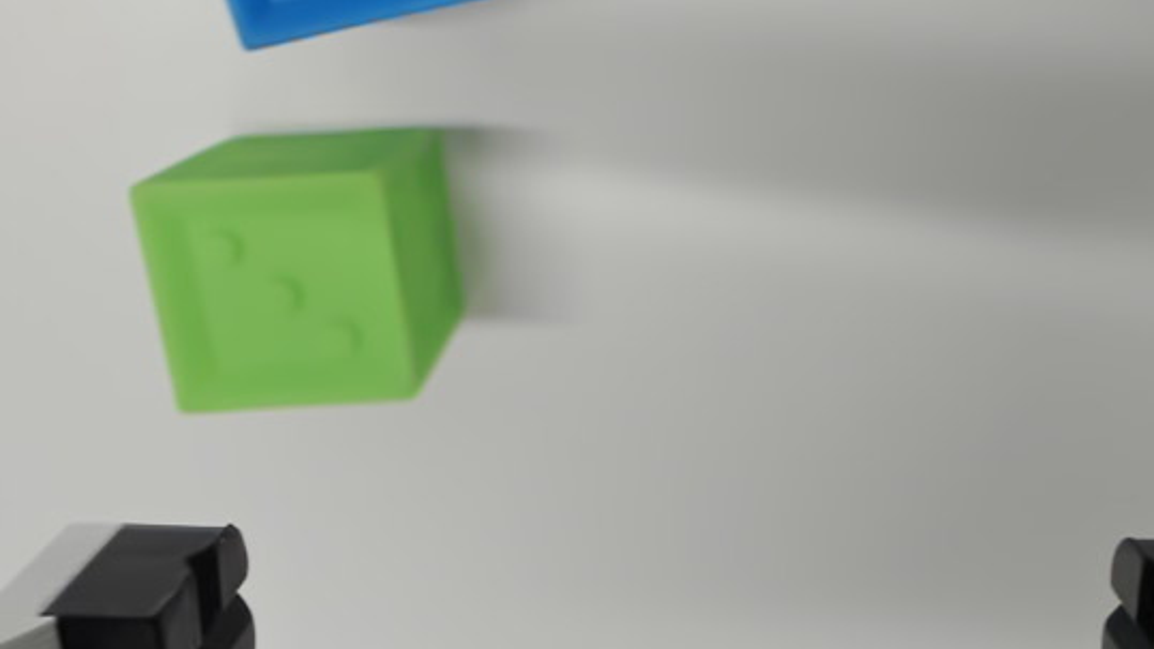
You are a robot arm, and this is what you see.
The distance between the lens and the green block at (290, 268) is 23.8 centimeters.
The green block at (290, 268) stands 5.2 centimeters high.
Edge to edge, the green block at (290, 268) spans 7.0 centimeters.
